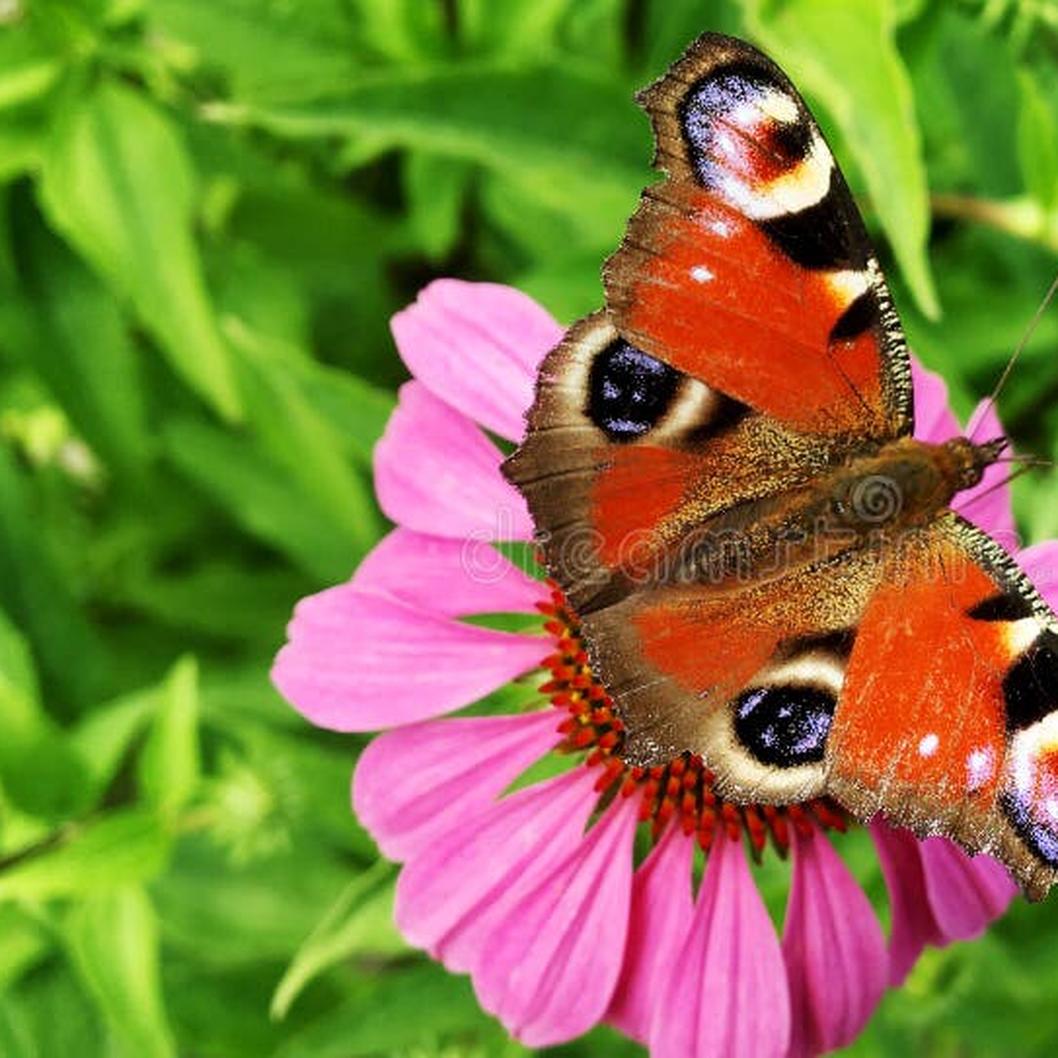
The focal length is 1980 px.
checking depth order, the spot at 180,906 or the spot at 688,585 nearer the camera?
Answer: the spot at 688,585
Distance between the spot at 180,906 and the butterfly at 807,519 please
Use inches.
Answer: 2.3 inches
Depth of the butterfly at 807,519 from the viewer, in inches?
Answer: 4.9 inches
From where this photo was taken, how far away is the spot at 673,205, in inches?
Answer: 4.5 inches
